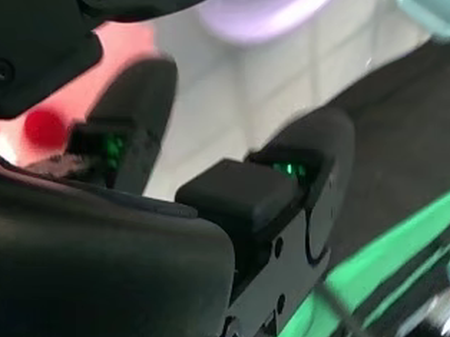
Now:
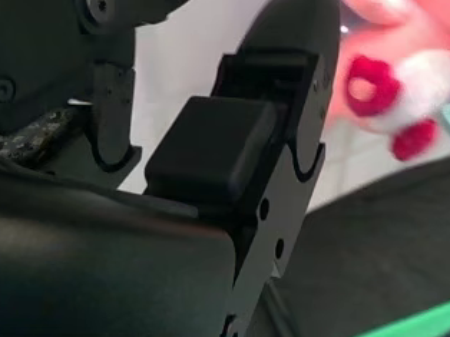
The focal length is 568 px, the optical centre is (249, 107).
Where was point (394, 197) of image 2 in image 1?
[373, 107]
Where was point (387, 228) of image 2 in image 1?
[373, 138]
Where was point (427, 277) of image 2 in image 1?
[420, 175]
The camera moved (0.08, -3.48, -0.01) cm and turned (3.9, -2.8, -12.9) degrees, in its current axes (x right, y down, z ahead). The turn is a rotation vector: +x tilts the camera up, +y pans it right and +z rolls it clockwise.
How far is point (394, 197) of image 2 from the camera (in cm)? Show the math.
In image 1: (373, 107)
Lens distortion: small
With the camera's turn undone = (373, 107) rotated by (-3.9, 2.8, 12.9) degrees = (395, 177)
Parallax in y = 177 - 197 = -20 px
Pixels from centre = 177 - 107 = 70 px
Depth = (focal length · move down - pixels from centre · move ahead) / parallax = (568 · (-3.48) - 70 · (-0.01)) / (-20) = (-1976.64 - (-0.7)) / (-20) = -1975.94 / (-20) = 98.8 cm
